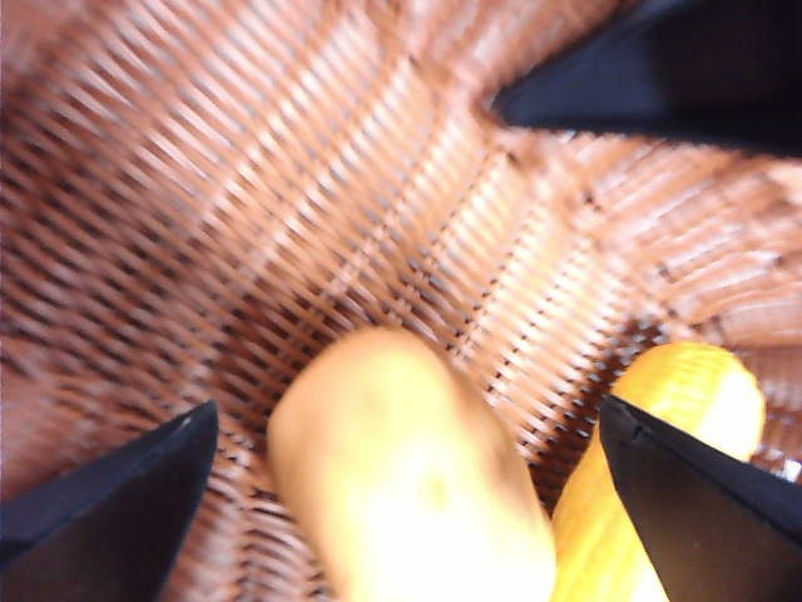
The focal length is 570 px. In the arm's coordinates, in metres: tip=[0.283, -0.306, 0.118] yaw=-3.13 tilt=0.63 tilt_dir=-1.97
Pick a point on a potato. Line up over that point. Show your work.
Potato: at (401, 477)
Where the gripper would land: (401, 417)
Offset right in the image ≈ -0.001 m
Offset up in the image ≈ -0.013 m
Image right, in the arm's axes = (cos(yaw), sin(yaw)) = (cos(-3.13), sin(-3.13)) = (-1.000, -0.012)
Image up, in the arm's axes = (-sin(yaw), cos(yaw)) = (0.012, -1.000)
Move = offset right * image right + offset up * image up = -0.001 * (-1.000, -0.012) + (-0.013) * (0.012, -1.000) = (0.001, 0.013) m
Target = tip + move = (0.283, -0.306) + (0.001, 0.013) = (0.284, -0.293) m
Length of the move = sqrt(0.001^2 + 0.013^2) = 0.013 m
Lined up already (within 0.02 m)? 0.013 < 0.02, so yes
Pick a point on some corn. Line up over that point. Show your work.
Corn: at (677, 401)
Where the gripper would land: (401, 417)
Offset right in the image ≈ 0.097 m
Offset up in the image ≈ 0.005 m
Image right, in the arm's axes = (cos(yaw), sin(yaw)) = (cos(-3.13), sin(-3.13)) = (-1.000, -0.012)
Image up, in the arm's axes = (-sin(yaw), cos(yaw)) = (0.012, -1.000)
Move = offset right * image right + offset up * image up = 0.097 * (-1.000, -0.012) + 0.005 * (0.012, -1.000) = (-0.097, -0.006) m
Target = tip + move = (0.283, -0.306) + (-0.097, -0.006) = (0.186, -0.312) m
Length of the move = sqrt((-0.097)^2 + (-0.006)^2) = 0.097 m
Lined up already (within 0.02 m)? 0.097 >= 0.02, so no
